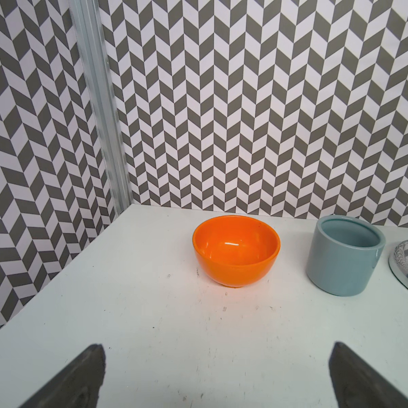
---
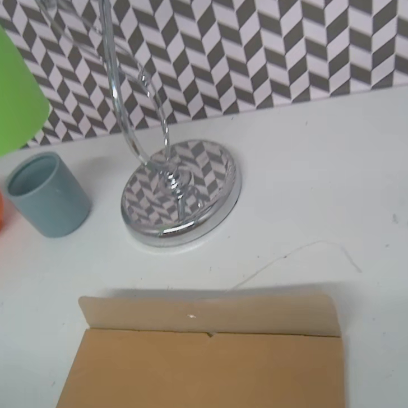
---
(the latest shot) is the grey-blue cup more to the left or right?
left
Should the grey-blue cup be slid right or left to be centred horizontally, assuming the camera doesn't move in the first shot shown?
left
